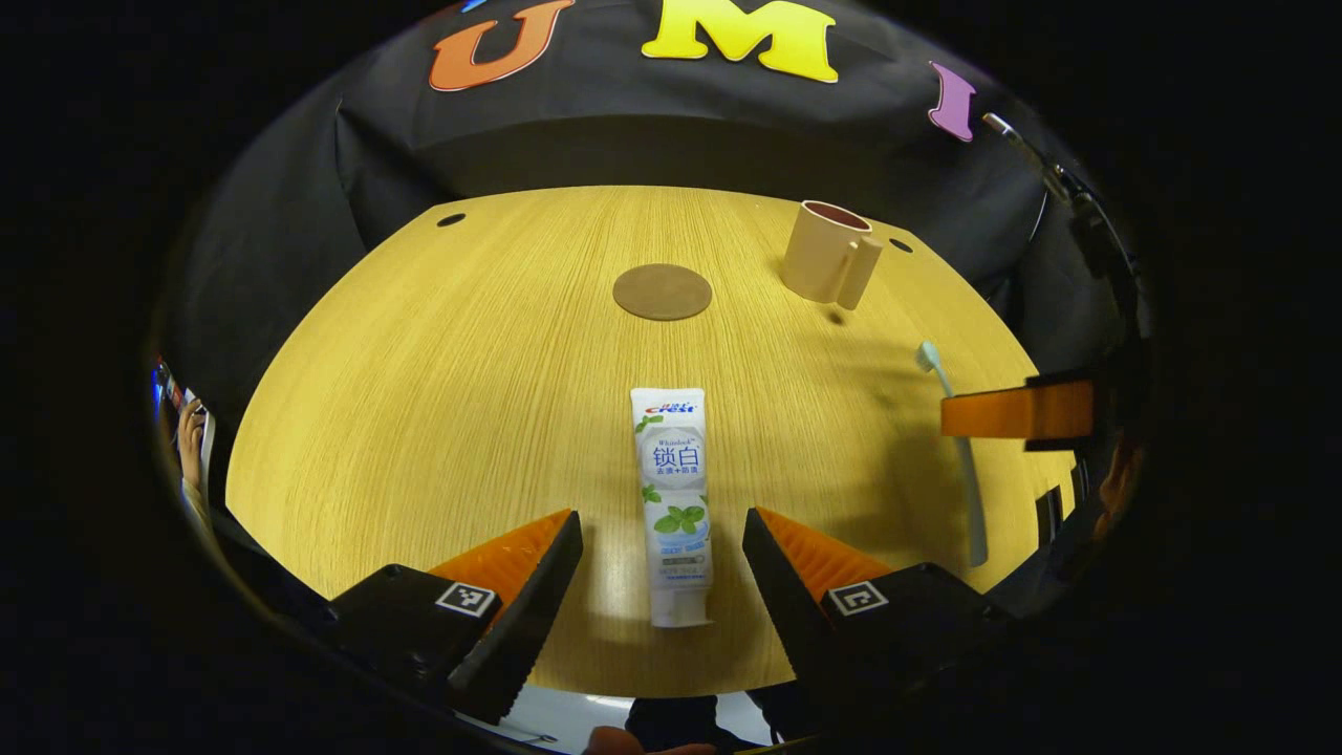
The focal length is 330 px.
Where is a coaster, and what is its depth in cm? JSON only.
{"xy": [663, 292], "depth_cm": 28.8}
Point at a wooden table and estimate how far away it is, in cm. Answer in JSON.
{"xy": [440, 398], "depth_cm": 20.2}
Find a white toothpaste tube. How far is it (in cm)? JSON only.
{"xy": [673, 503], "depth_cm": 15.4}
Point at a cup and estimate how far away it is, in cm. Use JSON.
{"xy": [830, 252], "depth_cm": 25.6}
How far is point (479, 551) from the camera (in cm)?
9.5
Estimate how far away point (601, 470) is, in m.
0.18
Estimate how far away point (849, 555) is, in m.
0.09
